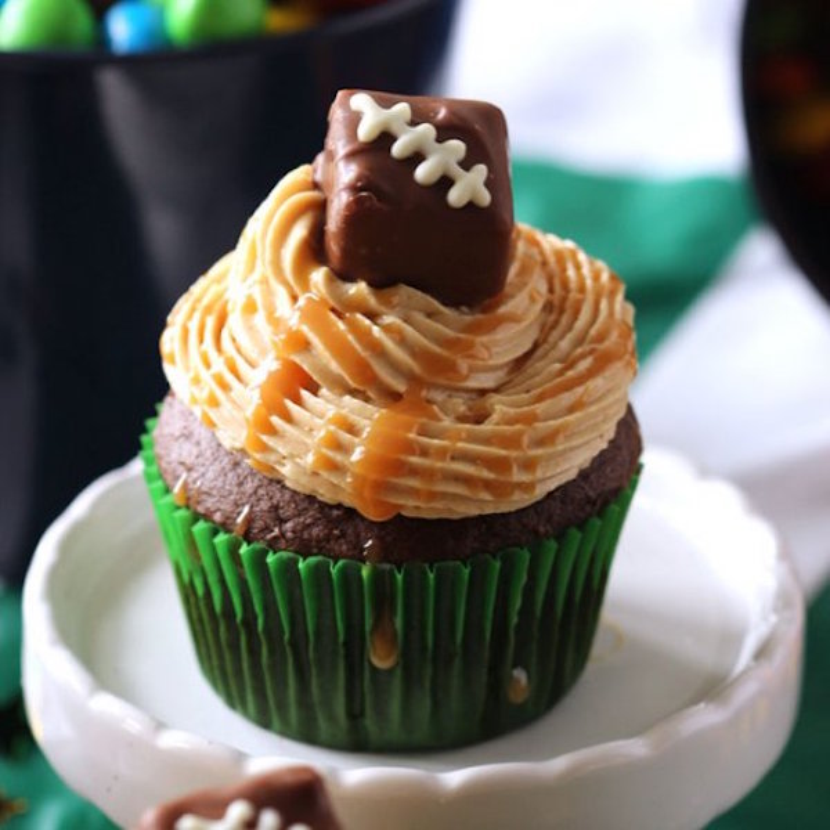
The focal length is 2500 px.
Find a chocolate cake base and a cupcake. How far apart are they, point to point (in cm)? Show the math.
Chocolate cake base: pixel (353, 529), depth ≈ 34.8 cm
Cupcake: pixel (397, 444), depth ≈ 33.9 cm
Difference across the image ≈ 1.3 cm
Depth difference = 34.8 - 33.9 = 0.9 cm
Distance = sqrt(difference across the image^2 + depth difference^2) = sqrt(1.3^2 + 0.9^2) = 1.6 cm
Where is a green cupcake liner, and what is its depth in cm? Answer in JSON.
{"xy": [386, 632], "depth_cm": 35.8}
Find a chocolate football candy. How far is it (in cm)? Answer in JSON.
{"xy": [417, 192], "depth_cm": 34.2}
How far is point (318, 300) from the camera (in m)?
0.347
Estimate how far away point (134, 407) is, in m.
0.439
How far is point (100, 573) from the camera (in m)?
0.398
